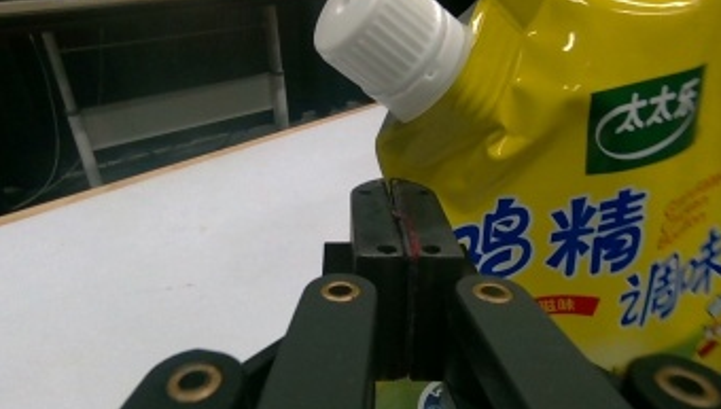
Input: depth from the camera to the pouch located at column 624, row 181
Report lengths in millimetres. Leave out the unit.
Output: 107
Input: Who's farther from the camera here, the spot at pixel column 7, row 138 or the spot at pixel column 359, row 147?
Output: spot at pixel column 7, row 138
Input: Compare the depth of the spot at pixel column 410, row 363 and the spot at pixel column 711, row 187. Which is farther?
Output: spot at pixel column 711, row 187
